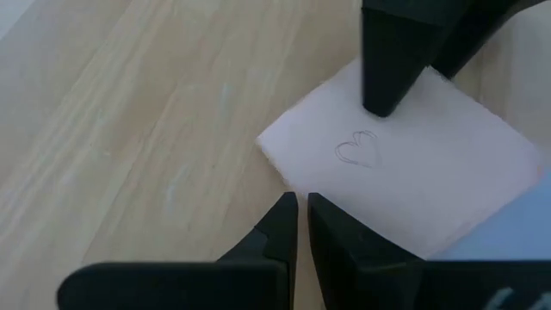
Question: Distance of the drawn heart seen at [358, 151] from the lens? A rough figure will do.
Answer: About 12 cm from the camera.

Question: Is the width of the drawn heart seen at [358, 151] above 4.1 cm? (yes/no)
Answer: No.

